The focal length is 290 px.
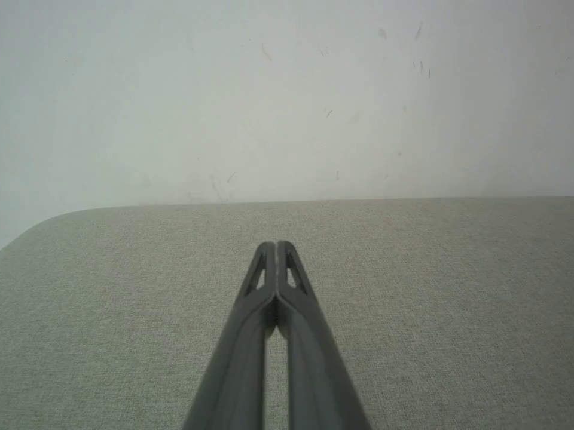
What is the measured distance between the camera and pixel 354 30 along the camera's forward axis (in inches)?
19.05

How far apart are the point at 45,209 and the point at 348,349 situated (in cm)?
70.3

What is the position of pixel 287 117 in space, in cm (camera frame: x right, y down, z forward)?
(-0.1, -18.3, 55.4)

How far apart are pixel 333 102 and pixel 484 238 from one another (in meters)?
0.34

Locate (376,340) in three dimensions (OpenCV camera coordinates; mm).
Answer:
(73, 104, 248)

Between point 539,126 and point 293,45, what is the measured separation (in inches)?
20.52

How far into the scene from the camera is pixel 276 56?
1.636ft

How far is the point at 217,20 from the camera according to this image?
1.528 feet

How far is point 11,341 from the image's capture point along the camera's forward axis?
260 mm

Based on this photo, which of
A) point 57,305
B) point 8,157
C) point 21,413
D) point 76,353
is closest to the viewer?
point 21,413

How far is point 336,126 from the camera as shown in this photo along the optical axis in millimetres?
568

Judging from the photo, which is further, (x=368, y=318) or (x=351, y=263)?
(x=351, y=263)

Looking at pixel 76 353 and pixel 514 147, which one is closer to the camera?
pixel 76 353

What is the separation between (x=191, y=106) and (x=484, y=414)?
56.6 centimetres

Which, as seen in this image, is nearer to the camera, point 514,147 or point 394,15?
point 394,15

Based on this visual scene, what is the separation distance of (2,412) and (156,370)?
11.5 cm

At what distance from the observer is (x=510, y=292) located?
11.42 inches

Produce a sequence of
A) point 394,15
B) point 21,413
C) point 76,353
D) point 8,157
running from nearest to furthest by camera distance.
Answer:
point 21,413
point 76,353
point 394,15
point 8,157

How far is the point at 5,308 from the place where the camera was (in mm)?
296

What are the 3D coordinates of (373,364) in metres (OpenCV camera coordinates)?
(0.067, 0.116, 0.233)

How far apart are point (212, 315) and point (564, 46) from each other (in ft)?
2.41

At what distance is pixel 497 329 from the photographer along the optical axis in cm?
25.5

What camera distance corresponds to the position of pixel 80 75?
0.50 meters
